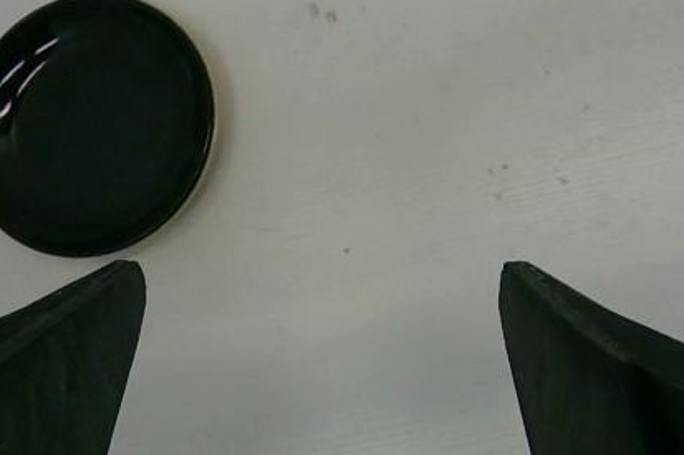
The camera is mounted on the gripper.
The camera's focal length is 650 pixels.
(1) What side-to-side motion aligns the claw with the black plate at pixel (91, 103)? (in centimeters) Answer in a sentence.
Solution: The off-center distance of the black plate from the gripper centerline is 14.0 centimeters left.
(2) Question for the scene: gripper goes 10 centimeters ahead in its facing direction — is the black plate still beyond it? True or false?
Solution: True.
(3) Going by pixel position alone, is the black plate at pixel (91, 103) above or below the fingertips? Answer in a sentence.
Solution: The black plate at pixel (91, 103) appears above the fingertips in the frame.
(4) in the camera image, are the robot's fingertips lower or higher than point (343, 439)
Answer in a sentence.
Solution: The robot's fingertips are higher in the camera image.
